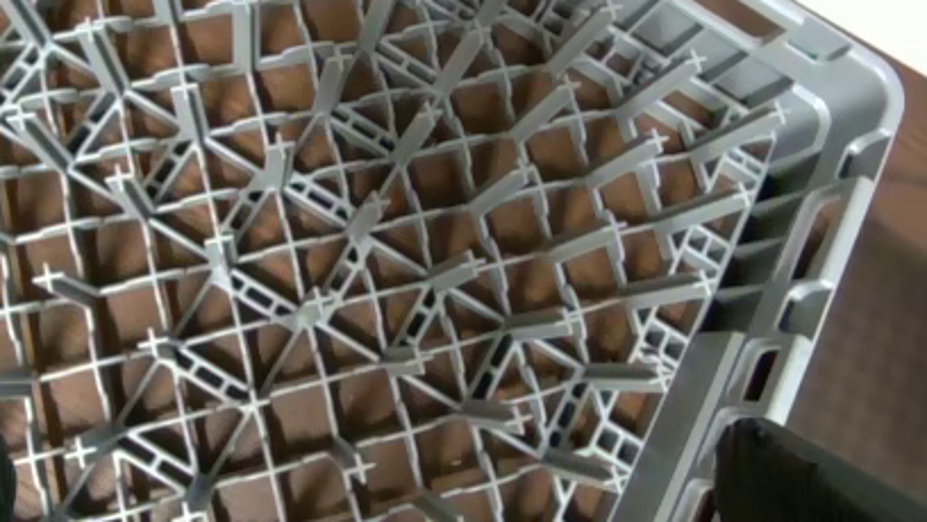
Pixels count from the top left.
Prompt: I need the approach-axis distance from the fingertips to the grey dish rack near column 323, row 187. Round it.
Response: 0.32 m

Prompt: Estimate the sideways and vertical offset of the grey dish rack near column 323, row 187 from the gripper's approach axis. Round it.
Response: left 0.02 m, down 0.11 m

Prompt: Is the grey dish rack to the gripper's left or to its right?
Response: left

